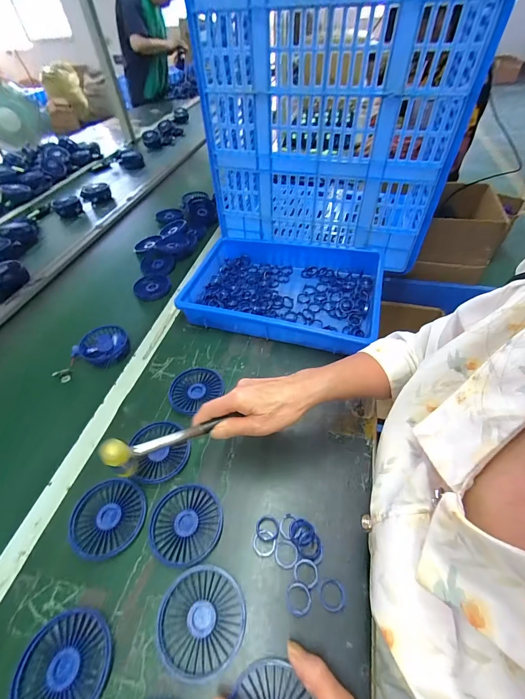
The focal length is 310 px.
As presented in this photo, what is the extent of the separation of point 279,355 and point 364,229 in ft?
1.064

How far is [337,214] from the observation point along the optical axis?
0.631 metres

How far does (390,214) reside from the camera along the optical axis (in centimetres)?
60.4

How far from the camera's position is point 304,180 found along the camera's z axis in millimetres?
601

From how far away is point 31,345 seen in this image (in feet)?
2.684

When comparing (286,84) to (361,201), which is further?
(361,201)

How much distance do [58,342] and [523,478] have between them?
3.290ft

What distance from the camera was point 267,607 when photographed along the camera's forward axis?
12.99 inches

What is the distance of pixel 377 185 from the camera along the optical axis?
1.863 ft

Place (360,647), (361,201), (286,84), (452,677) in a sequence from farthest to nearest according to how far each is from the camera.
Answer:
(361,201)
(286,84)
(360,647)
(452,677)

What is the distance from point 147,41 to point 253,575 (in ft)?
9.254

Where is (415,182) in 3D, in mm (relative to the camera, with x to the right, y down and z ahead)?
(275, -300, 552)

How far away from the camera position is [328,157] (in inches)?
21.96

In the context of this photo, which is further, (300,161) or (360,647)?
(300,161)

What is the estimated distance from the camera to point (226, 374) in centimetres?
53.5

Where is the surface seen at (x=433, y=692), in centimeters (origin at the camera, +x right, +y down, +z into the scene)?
(11.2, 22.4, 20.1)

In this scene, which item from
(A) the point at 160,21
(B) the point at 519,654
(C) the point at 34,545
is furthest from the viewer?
(A) the point at 160,21

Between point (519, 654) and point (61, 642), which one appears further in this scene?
point (61, 642)

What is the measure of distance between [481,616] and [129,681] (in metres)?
0.326

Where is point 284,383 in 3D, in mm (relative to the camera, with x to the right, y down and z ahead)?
(27, 40, 368)

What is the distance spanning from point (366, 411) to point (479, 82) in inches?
20.34

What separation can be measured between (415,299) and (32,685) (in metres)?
1.051

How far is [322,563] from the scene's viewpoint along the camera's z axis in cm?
34.9
